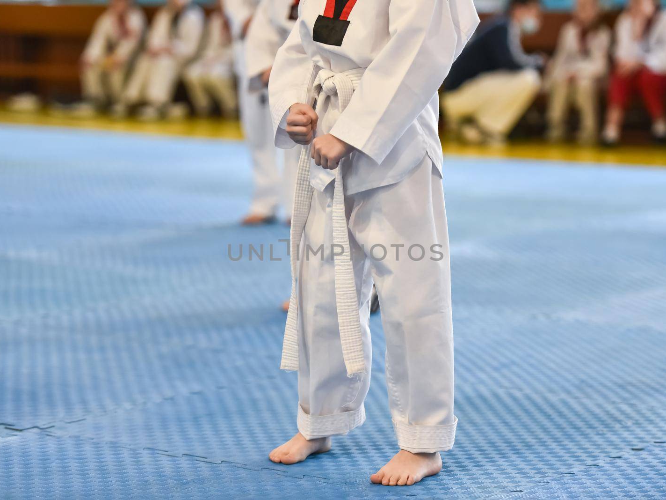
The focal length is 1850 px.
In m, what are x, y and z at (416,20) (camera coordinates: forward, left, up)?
(3.21, -0.15, 0.40)

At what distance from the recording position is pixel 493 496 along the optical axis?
3.40 metres

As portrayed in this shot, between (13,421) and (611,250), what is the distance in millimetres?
4247

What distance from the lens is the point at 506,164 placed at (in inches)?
547

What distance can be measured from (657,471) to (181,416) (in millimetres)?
1166

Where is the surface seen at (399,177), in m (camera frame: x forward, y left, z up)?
(3.37, -0.12, 0.13)

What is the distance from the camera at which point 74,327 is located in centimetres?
566

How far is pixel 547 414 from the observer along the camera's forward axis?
170 inches

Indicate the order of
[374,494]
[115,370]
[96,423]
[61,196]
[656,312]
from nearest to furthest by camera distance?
[374,494] → [96,423] → [115,370] → [656,312] → [61,196]

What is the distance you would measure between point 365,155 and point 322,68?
29cm

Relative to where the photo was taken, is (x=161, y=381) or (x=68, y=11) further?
(x=68, y=11)

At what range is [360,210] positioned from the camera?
3465 millimetres

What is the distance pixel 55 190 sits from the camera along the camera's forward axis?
35.8 feet

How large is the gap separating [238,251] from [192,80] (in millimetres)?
14195

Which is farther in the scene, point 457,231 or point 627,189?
point 627,189

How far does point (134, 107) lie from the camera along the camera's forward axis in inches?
922

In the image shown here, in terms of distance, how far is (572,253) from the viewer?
7824 mm

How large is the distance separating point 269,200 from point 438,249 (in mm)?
5607

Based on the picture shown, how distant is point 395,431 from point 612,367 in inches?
56.7

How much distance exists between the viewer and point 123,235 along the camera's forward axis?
8454 mm

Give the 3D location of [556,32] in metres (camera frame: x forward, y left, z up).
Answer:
(18.62, -2.25, 2.20)

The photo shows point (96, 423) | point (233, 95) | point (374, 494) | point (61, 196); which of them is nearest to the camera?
point (374, 494)

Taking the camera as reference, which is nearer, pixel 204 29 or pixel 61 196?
pixel 61 196
